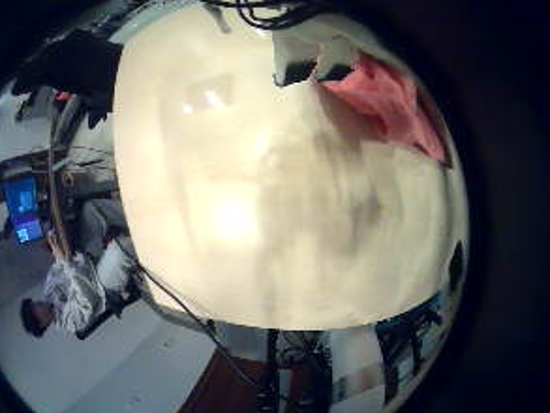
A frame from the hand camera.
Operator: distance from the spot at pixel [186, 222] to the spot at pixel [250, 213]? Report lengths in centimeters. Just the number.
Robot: 9.0
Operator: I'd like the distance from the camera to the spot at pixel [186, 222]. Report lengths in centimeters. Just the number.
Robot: 16.2
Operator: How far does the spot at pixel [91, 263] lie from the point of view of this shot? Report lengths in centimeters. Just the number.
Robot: 29.3
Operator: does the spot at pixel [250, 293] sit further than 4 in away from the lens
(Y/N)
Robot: Y
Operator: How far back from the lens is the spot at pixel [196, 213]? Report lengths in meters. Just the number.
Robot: 0.160
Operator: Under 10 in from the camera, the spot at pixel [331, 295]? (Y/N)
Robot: Y
